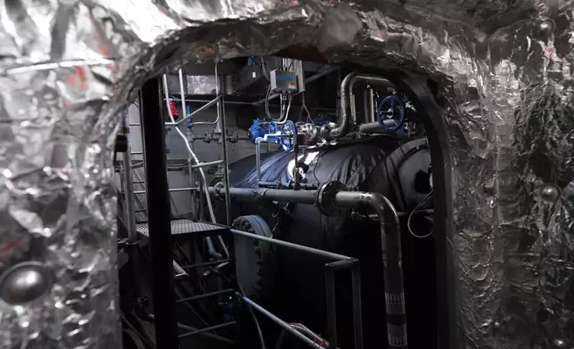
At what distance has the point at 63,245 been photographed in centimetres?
60

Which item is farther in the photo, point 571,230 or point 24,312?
point 571,230

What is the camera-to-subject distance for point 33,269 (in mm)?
566

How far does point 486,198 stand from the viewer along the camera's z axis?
112 centimetres

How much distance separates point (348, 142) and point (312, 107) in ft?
6.98

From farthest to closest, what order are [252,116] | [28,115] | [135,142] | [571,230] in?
[252,116], [135,142], [571,230], [28,115]

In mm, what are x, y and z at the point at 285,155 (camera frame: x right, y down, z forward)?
(-11, -163, 3193)

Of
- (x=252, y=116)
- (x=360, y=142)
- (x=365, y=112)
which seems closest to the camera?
(x=360, y=142)

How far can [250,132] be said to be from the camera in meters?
4.02

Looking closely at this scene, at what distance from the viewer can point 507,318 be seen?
1.13 meters

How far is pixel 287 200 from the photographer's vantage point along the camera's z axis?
93.1 inches

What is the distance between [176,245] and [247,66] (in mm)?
2032

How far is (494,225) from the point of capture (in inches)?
44.2

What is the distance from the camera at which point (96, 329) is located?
2.08ft

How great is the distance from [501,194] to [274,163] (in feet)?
7.18

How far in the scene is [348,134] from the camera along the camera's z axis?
2.69 m

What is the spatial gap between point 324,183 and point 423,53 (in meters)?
1.02

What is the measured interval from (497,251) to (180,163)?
3.51 m

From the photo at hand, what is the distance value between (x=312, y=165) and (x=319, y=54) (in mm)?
1606

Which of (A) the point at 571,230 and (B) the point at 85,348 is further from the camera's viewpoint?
(A) the point at 571,230

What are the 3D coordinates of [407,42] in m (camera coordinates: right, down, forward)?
(0.33, -0.36, 1.01)

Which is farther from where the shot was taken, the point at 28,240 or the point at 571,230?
the point at 571,230

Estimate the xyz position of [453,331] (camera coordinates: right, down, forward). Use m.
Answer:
(0.51, 0.48, 1.15)
